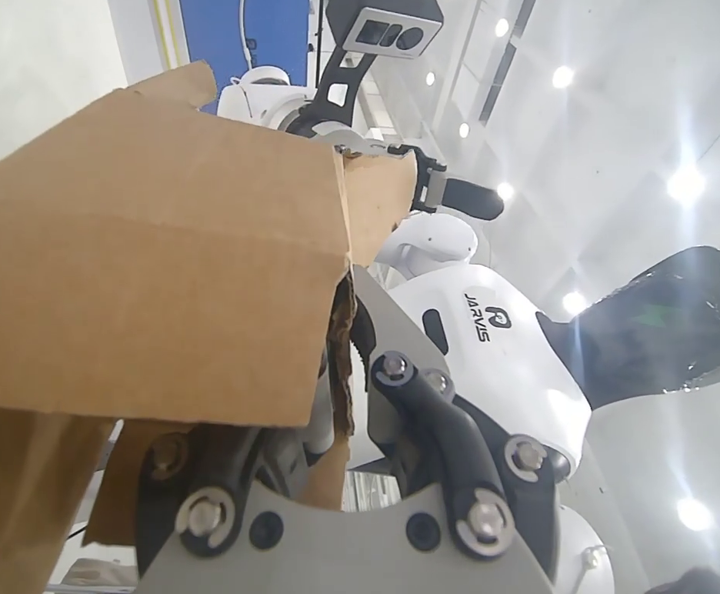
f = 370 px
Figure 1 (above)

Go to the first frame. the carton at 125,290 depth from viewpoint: 6 cm
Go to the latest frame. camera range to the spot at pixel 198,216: 7 cm
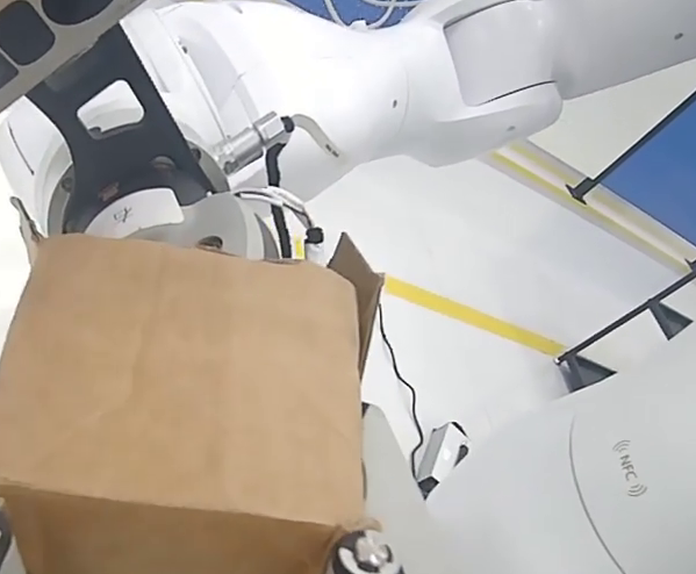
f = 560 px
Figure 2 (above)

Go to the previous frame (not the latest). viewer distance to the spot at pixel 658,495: 379 cm
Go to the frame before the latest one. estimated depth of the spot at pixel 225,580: 5 cm
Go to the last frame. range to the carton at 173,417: 10 cm
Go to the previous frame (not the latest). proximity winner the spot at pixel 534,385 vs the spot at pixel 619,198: The spot at pixel 534,385
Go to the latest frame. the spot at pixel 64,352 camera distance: 10 cm
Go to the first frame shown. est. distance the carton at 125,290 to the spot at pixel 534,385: 46 cm
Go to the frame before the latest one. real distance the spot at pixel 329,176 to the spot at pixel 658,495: 524 cm
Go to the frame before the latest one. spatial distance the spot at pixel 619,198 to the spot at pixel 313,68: 358 cm
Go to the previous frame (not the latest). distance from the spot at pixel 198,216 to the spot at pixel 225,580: 6 cm
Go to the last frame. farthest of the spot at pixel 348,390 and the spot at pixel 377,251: The spot at pixel 377,251
